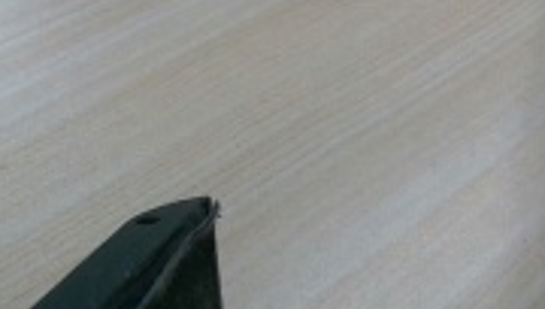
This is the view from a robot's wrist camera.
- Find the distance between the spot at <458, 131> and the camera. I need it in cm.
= 16.5
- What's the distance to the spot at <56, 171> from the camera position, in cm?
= 16.9
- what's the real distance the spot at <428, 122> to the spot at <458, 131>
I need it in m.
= 0.008
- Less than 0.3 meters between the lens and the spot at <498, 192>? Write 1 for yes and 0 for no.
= 1
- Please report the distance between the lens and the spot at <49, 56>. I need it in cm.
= 19.3
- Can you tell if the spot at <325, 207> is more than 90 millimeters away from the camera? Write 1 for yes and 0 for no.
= 1
